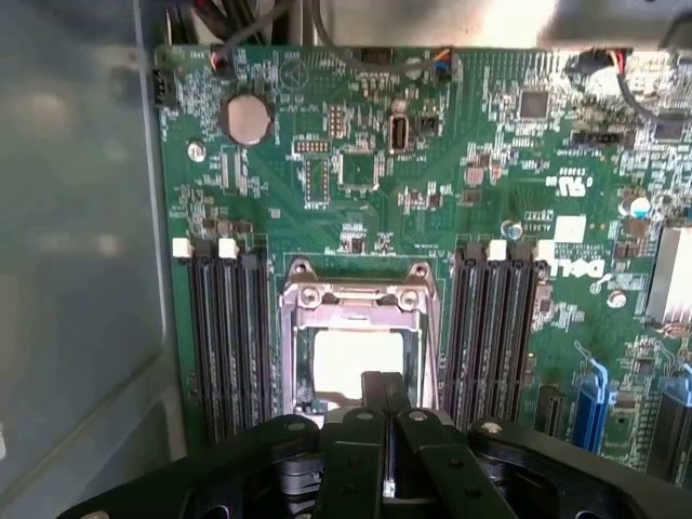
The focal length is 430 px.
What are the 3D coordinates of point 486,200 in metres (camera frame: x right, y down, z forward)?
(0.062, -0.028, 0.189)

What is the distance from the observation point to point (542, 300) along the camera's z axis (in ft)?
0.652

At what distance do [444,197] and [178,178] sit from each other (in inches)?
4.72

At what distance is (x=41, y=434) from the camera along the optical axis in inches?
4.95

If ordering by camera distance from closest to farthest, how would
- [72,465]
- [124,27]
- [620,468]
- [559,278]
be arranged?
1. [620,468]
2. [72,465]
3. [124,27]
4. [559,278]

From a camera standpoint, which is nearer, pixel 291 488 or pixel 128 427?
pixel 291 488

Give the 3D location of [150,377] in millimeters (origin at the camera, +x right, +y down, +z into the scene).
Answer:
(-88, 51, 192)

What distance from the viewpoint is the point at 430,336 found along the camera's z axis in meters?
0.202

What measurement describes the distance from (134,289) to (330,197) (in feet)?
0.301

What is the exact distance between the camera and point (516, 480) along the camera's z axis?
0.317ft

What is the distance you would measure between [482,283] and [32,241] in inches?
6.68

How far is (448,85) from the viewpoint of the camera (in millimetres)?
177

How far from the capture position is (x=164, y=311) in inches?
7.92

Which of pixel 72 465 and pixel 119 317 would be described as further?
pixel 119 317

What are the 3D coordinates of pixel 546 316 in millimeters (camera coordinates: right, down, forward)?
(96, 25, 201)

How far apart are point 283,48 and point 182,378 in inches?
6.48

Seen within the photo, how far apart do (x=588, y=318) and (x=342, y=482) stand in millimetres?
169

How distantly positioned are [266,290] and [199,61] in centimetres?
10.4

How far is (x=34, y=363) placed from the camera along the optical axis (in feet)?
0.400

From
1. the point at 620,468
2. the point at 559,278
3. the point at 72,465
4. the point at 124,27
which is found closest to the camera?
the point at 620,468

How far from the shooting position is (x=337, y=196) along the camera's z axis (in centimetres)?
19.1

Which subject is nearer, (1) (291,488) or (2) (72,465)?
(1) (291,488)

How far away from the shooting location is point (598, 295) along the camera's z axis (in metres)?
0.197
